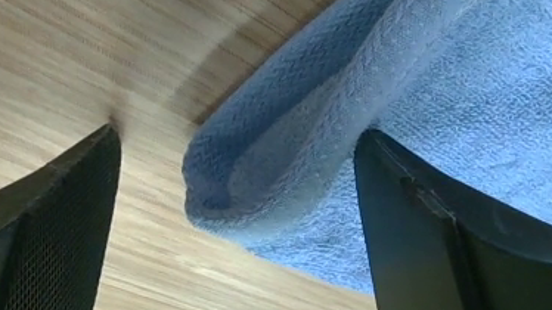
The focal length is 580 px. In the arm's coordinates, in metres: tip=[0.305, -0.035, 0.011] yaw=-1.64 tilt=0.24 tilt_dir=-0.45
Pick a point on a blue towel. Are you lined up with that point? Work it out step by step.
Blue towel: pixel (536, 43)
Going straight down, the gripper lands at: (240, 140)
Offset right in the image: about 0.070 m
Offset up in the image: about 0.027 m
Image right, in the arm's axes = (cos(yaw), sin(yaw)) = (cos(-1.64), sin(-1.64)) = (-0.069, -0.998)
Image up, in the arm's axes = (-sin(yaw), cos(yaw)) = (0.998, -0.069)
Move = offset right * image right + offset up * image up = 0.070 * (-0.069, -0.998) + 0.027 * (0.998, -0.069) = (0.022, -0.072) m
New position = tip + move = (0.305, -0.035) + (0.022, -0.072) = (0.327, -0.107) m
Length of the move = sqrt(0.022^2 + (-0.072)^2) = 0.075 m
Lined up (within 0.02 m)? 0.075 >= 0.02, so no
